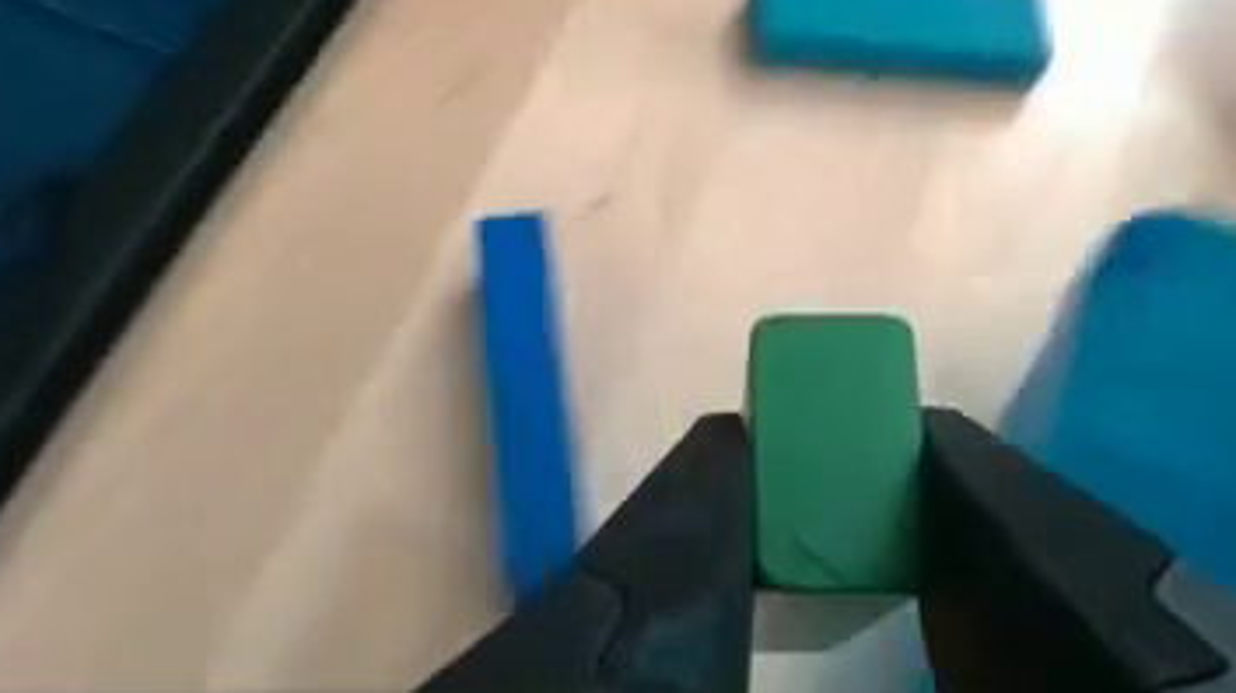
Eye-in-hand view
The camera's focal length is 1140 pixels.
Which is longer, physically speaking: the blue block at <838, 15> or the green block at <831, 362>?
blue block

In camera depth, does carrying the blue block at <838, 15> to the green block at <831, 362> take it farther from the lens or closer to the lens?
closer

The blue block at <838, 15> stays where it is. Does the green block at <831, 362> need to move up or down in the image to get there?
up

